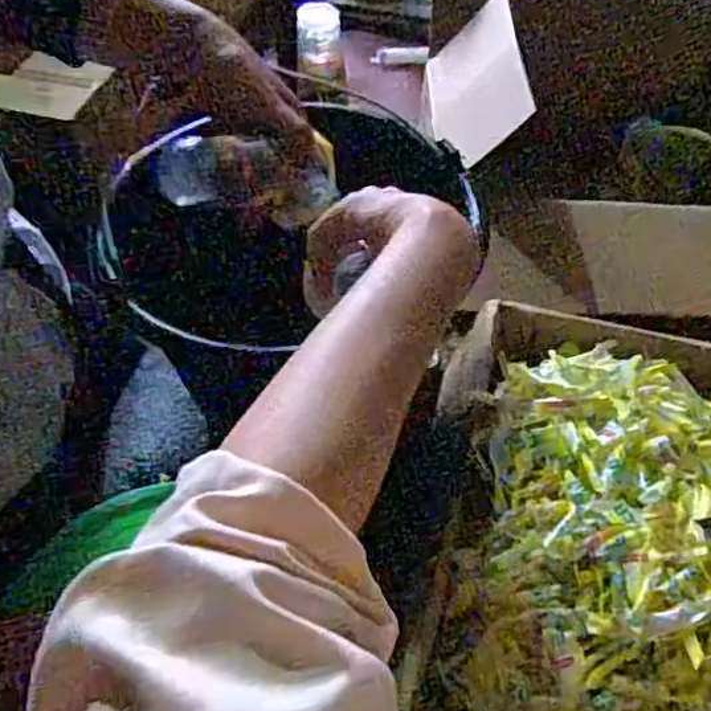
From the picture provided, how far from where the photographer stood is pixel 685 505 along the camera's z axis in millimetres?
480

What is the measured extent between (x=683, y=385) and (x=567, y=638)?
0.784ft

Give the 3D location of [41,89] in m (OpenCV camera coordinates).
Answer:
(-0.235, -0.202, 0.590)

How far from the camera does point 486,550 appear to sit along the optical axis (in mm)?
499

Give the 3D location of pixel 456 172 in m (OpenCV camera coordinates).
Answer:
(0.081, -0.146, 0.592)

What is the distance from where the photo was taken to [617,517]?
468mm

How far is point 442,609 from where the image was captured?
0.483 metres

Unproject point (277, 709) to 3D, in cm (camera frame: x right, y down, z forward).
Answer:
(-1.9, 8.8, 19.8)

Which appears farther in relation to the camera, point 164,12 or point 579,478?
point 164,12

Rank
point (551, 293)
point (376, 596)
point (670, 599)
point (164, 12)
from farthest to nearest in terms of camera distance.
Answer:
point (551, 293)
point (164, 12)
point (670, 599)
point (376, 596)

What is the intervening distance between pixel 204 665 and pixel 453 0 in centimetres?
82.6

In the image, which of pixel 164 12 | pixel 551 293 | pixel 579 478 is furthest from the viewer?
pixel 551 293

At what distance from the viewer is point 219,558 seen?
8.69 inches

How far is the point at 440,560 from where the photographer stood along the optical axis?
0.501 metres

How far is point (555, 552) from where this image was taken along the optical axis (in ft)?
1.562

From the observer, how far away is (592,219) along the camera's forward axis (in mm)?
707

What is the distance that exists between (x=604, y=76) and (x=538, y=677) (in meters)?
0.650

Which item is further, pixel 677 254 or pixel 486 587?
pixel 677 254

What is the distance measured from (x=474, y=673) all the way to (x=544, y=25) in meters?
0.691

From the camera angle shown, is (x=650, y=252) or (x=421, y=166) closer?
(x=421, y=166)

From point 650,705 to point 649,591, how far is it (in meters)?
0.065

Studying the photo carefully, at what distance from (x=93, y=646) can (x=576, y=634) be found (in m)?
0.324

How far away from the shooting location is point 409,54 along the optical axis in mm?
1083
